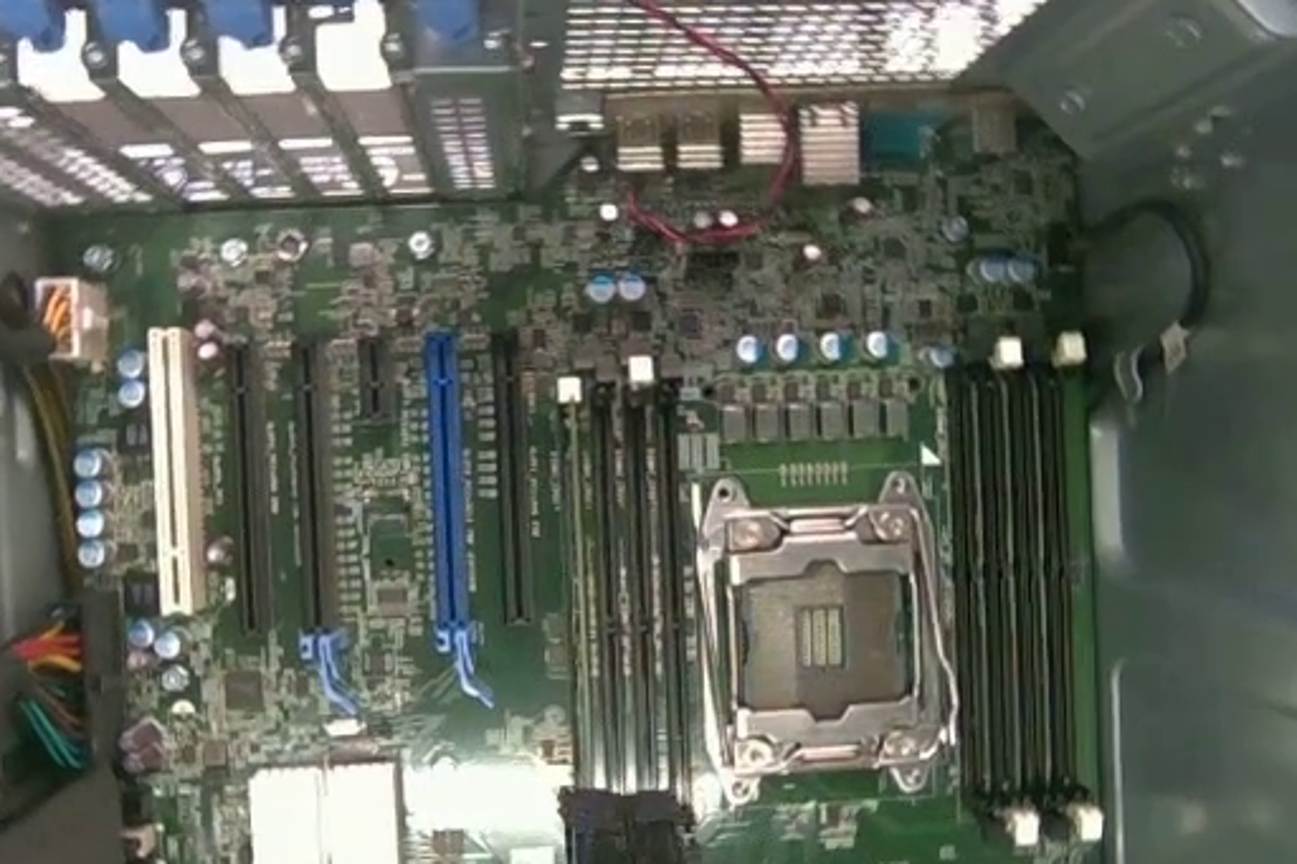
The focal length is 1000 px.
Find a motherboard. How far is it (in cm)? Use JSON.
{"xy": [500, 505], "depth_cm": 31.3}
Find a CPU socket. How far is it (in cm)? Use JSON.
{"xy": [824, 657], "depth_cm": 32.2}
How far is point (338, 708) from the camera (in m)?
0.32
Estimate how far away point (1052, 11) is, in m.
0.24
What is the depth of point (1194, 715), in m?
0.28
